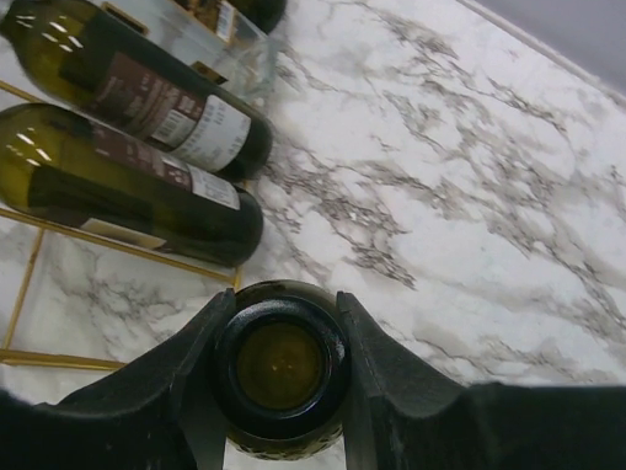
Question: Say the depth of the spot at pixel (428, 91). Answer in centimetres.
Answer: 53.3 centimetres.

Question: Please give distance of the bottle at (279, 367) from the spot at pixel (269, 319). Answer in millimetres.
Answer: 12 millimetres.

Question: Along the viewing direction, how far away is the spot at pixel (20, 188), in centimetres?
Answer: 29.1 centimetres.

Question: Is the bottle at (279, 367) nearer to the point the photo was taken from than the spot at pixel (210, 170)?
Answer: Yes.

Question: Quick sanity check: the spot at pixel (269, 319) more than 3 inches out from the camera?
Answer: Yes.

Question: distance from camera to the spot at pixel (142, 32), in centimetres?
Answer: 38.1 centimetres.

